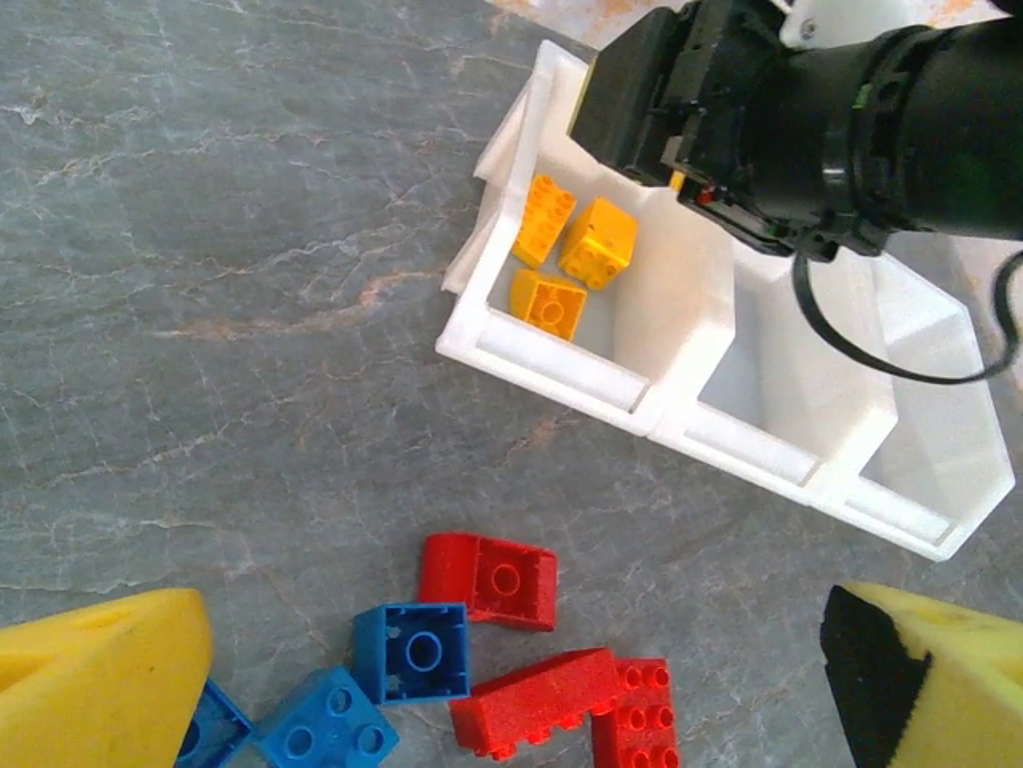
1. If the gripper always grabs whichever remaining object is closest to the camera, would it grab the blue brick near (409, 647) later than the yellow lego near (549, 303)?
Options: no | yes
no
2. Would an on-camera flash light the yellow lego near (549, 303) more strongly than the blue brick near (409, 647)?
Options: yes | no
no
